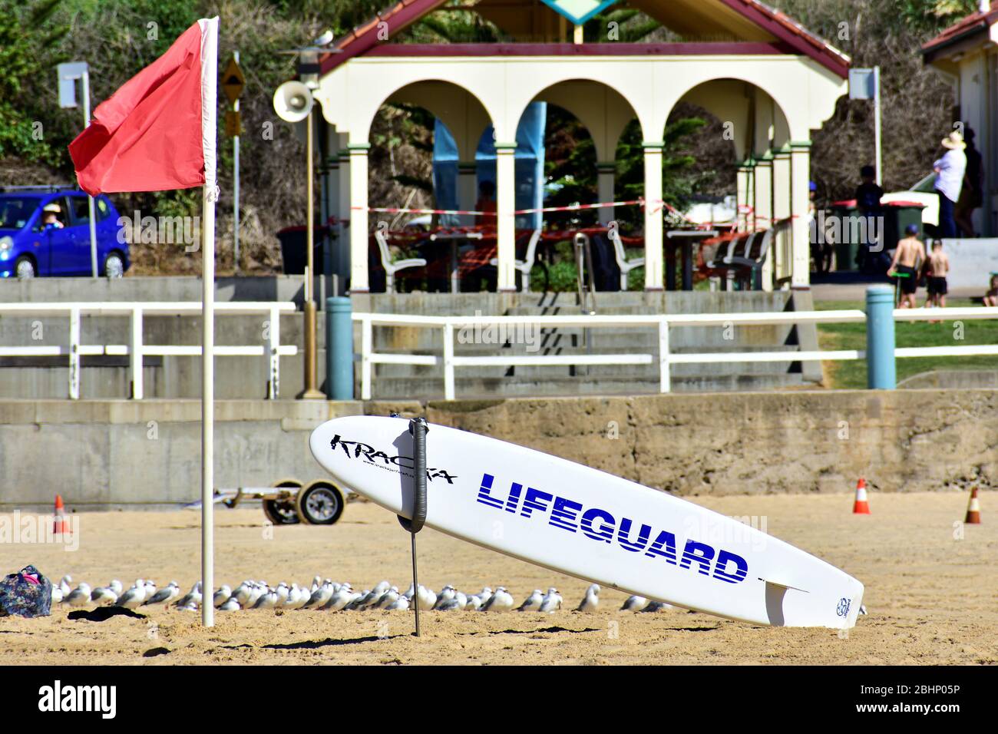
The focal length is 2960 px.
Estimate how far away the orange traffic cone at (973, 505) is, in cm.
2285.9
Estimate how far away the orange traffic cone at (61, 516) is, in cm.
2412.5
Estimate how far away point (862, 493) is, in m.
24.484
